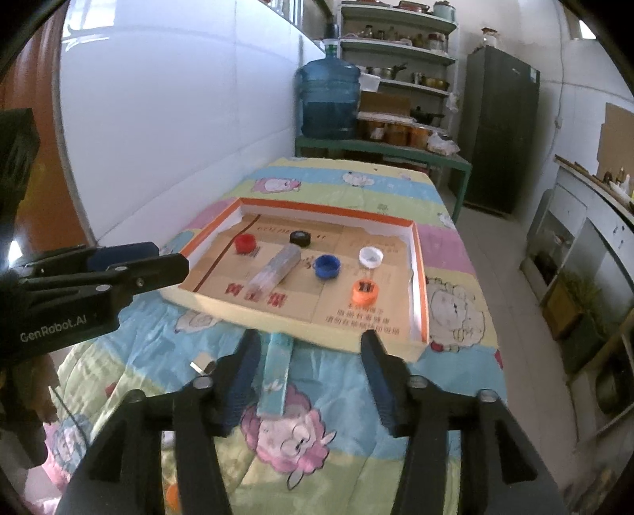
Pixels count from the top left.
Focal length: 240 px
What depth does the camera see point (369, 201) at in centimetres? The distance from the camera to point (369, 201) is 47 centimetres.
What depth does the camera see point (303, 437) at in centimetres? The camera sees point (303, 437) at a depth of 16 centimetres.
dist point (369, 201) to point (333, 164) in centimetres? The distance from point (369, 201) to point (333, 164) is 28 centimetres.
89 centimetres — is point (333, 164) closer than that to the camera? Yes
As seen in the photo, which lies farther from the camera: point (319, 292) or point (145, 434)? When point (319, 292) and point (145, 434) are compared by camera distance, the farther is point (319, 292).
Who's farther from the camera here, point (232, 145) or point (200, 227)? Depth comparison of point (232, 145) and point (200, 227): the farther is point (232, 145).
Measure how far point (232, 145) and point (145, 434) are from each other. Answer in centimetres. Measured point to point, point (232, 145) and point (145, 434) are 61 centimetres apart.
